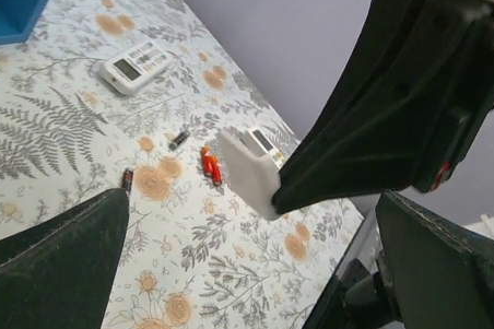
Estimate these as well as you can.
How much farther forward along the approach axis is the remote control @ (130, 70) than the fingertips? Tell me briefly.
13.2 inches forward.

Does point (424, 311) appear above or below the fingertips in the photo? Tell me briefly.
Point (424, 311) appears below the fingertips in the photo.

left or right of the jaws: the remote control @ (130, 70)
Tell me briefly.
The remote control @ (130, 70)? left.

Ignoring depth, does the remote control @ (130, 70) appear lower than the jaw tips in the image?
No.

